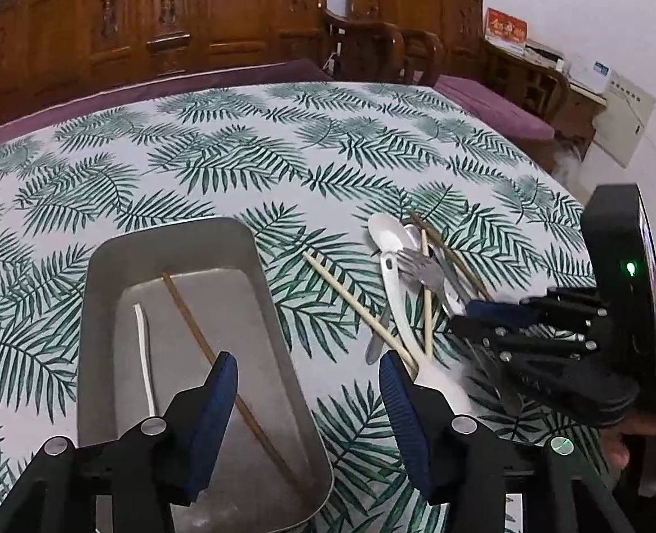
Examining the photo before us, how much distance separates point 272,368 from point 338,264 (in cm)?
11.5

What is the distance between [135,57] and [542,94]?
5.189 ft

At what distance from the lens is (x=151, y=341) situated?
0.224 meters

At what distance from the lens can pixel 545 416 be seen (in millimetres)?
216

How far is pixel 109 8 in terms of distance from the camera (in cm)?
78.9

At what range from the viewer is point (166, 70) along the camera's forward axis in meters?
1.002

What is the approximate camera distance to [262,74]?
103.8cm

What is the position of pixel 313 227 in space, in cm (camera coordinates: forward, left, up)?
(33.3, 1.3, 3.7)

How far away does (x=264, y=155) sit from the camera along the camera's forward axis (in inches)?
16.66

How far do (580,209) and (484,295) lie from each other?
342 mm

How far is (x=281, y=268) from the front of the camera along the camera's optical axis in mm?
291

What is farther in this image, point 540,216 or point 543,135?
point 543,135

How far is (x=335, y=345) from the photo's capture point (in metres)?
0.246

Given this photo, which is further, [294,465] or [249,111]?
[249,111]

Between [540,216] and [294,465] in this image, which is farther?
[540,216]

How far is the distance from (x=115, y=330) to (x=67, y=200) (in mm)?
228

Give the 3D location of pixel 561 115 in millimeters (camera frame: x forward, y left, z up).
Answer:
(1079, -961, 615)

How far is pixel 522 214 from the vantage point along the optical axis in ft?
1.320

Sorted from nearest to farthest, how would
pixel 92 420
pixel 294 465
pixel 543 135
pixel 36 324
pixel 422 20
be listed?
pixel 92 420 → pixel 294 465 → pixel 36 324 → pixel 543 135 → pixel 422 20

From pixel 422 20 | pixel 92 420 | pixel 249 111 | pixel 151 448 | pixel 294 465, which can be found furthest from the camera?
pixel 422 20

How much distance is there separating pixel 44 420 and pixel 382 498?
0.775 ft

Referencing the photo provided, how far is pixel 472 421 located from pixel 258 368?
0.568ft

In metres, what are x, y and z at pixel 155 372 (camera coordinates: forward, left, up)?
(0.209, 0.118, -0.073)
